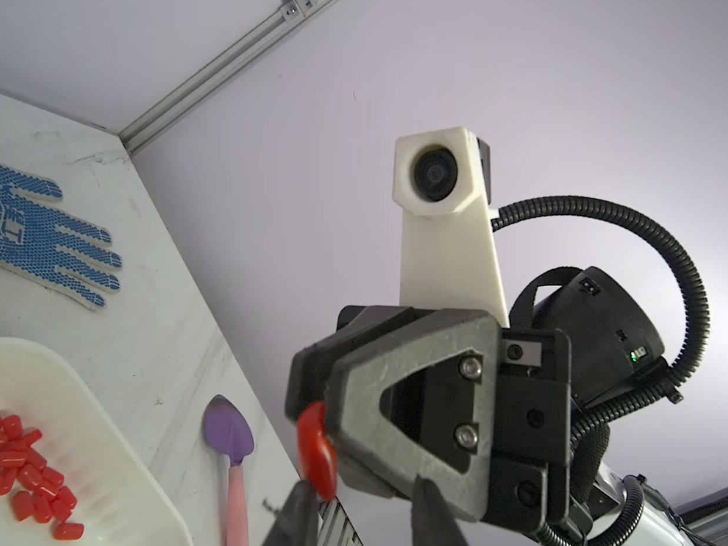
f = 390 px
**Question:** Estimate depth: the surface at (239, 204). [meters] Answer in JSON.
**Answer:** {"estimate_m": 0.73}

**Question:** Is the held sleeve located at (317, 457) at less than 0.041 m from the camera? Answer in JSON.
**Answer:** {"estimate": false}

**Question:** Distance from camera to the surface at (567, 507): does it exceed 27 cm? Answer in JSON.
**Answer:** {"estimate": false}

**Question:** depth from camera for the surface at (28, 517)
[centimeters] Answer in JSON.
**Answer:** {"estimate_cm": 30}

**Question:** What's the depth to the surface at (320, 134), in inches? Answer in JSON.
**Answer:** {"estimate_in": 27}

